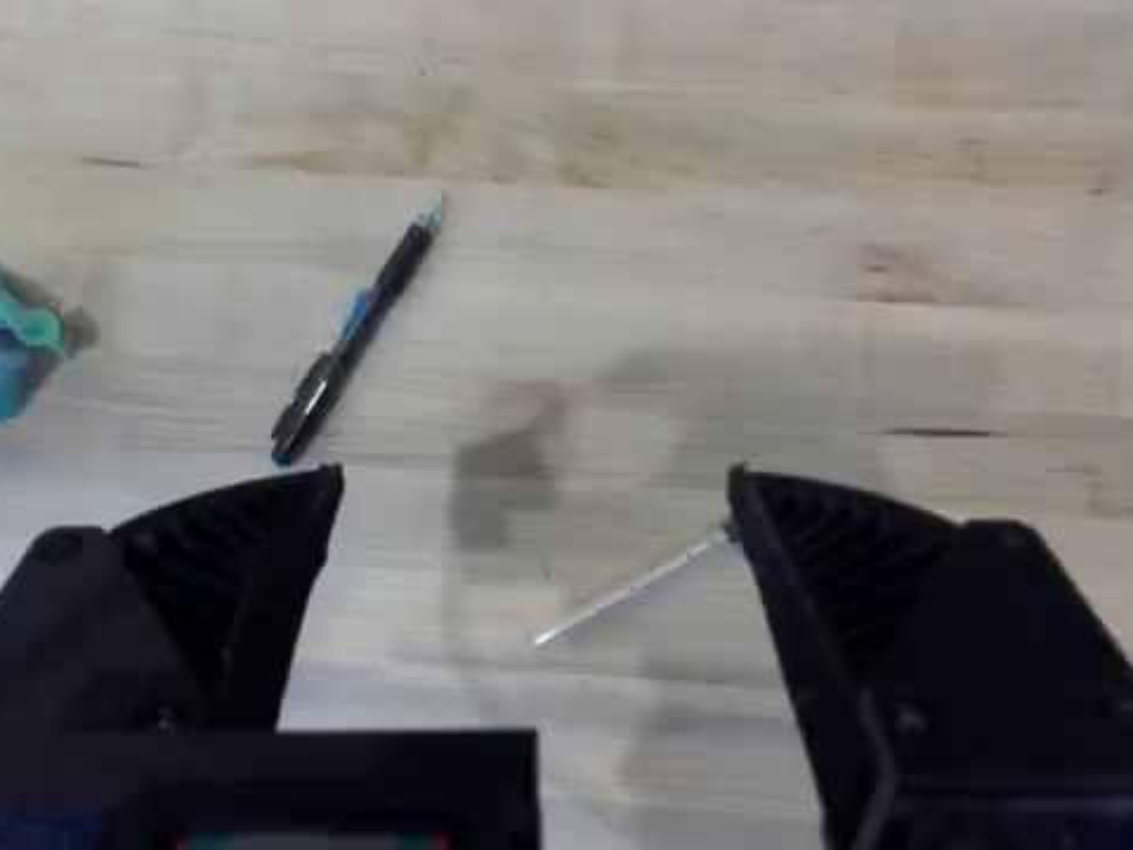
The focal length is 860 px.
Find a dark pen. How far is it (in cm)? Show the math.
Position in the image: (331, 369)
Endpoints: (275, 462), (434, 203)
Size in pixels = √((434 − 275)² + (462 − 203)²) = 304 px
Real size ≈ 14.1 cm
Depth = focal length × real size / size in pixels = 860 × 14.1 / 304 = 39.9 cm
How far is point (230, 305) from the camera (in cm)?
40.8
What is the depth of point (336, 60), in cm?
40.8
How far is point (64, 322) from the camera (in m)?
0.411
